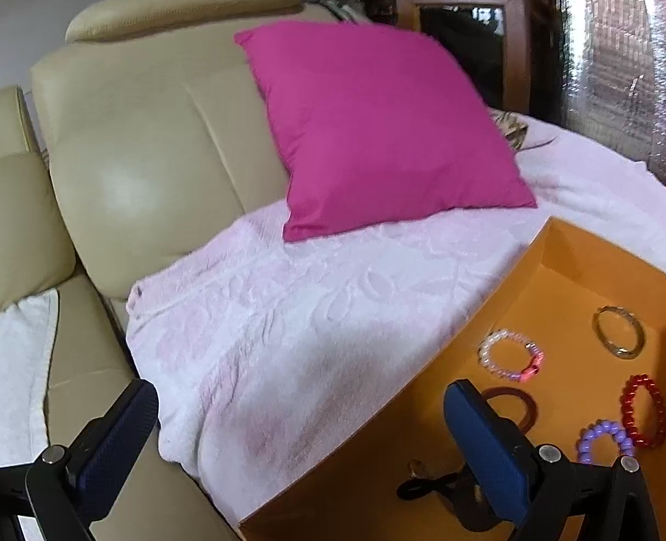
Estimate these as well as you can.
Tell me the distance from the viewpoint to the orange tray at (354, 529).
about 152 millimeters
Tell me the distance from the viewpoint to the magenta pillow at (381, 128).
about 380 millimeters
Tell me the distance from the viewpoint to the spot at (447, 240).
about 384 millimeters
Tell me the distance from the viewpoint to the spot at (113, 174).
about 369 millimeters
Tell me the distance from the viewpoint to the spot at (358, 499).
about 167 millimeters
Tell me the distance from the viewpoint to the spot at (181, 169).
about 398 millimeters
